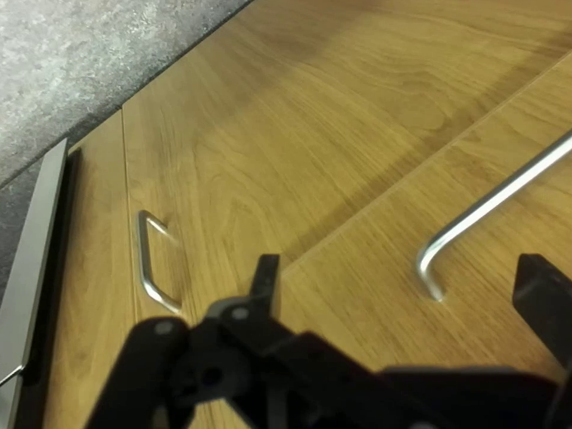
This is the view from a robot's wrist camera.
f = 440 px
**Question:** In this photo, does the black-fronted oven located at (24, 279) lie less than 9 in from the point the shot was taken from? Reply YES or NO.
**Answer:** NO

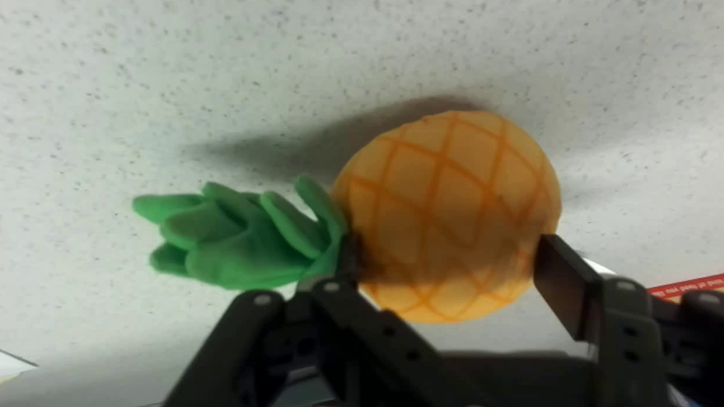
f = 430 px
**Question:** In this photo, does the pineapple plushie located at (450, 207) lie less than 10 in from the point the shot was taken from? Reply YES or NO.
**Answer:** YES

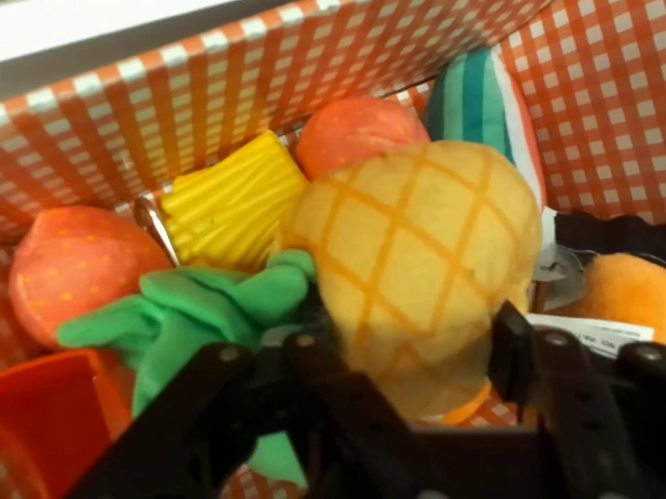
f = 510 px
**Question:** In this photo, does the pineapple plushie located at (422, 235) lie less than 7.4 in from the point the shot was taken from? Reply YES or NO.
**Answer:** YES

